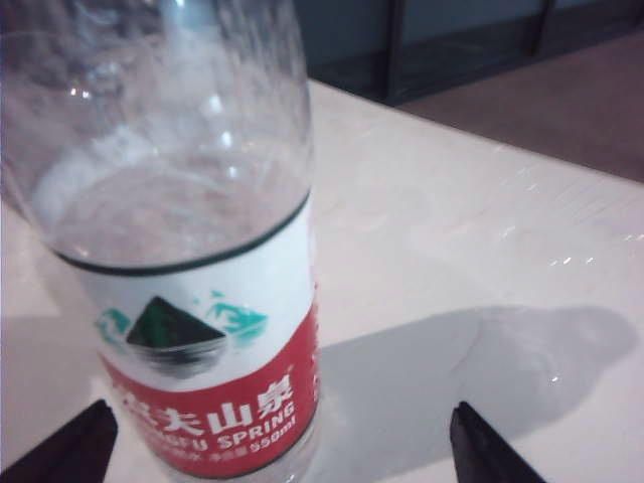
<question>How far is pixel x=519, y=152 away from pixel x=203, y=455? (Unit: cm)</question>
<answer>33.7 cm</answer>
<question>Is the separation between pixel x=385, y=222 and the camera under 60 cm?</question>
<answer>Yes</answer>
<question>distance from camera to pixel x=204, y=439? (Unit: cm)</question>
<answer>13.1 cm</answer>
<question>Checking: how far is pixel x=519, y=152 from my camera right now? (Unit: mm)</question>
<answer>376 mm</answer>
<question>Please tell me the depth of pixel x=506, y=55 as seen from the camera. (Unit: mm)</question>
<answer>2184 mm</answer>
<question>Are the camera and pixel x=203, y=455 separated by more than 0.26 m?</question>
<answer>No</answer>
